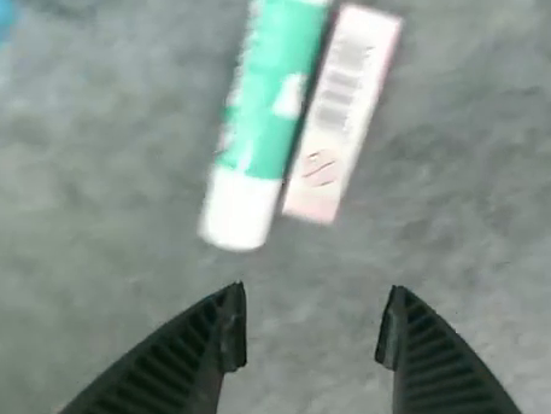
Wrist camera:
In this image, the depth of the surface at <25, 326> is roughly eighteen centimetres.
The depth of the green-and-white glue stick at <264, 92> is fifteen centimetres.
From where the picture was taken, the surface at <13, 151> is about seventeen centimetres away.
The distance from the camera to the pink eraser at <338, 116> comes out to sixteen centimetres.
The depth of the surface at <141, 122> is seventeen centimetres.
As far as I can tell, the surface at <506, 79> is seventeen centimetres from the camera.
The camera is separated from the surface at <247, 283> by nineteen centimetres.
